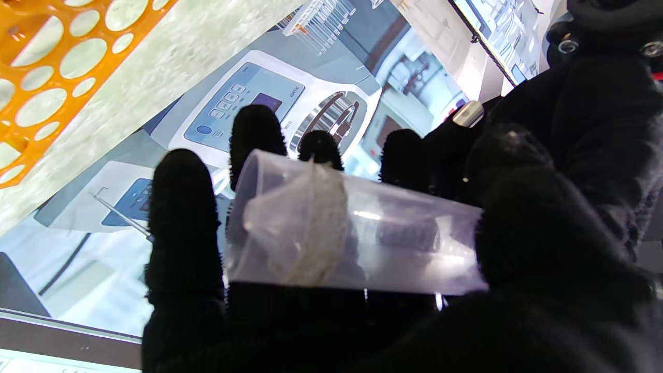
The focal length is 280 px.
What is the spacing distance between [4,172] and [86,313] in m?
0.41

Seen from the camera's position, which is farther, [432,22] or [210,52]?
[432,22]

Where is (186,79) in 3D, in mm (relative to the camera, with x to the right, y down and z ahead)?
(-229, -173, 450)

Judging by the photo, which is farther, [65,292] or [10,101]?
[65,292]

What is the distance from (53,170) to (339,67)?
2.800 ft

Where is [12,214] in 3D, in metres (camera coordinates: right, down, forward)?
(-0.369, 0.032, 0.322)

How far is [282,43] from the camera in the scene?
0.88 meters

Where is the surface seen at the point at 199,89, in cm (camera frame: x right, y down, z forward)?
(-31.1, -23.3, 67.0)

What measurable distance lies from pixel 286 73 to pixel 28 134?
29.29 inches

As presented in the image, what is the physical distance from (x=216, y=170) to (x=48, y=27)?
20.66 inches

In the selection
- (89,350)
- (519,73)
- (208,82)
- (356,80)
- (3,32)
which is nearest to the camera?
(3,32)

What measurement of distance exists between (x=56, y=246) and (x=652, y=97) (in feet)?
2.26

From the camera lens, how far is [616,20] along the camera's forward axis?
125mm

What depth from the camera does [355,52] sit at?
108.2 centimetres

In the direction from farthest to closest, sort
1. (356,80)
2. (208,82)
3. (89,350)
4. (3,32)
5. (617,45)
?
(356,80)
(208,82)
(89,350)
(617,45)
(3,32)

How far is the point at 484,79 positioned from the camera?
235.0 centimetres

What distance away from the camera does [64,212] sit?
0.47m

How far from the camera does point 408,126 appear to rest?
110.0cm

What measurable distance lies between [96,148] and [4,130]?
27.0 cm

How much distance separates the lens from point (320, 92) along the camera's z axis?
2.918 ft

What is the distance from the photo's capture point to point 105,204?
0.51m

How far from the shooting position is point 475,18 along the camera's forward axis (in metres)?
1.44

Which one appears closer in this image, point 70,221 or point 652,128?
point 652,128
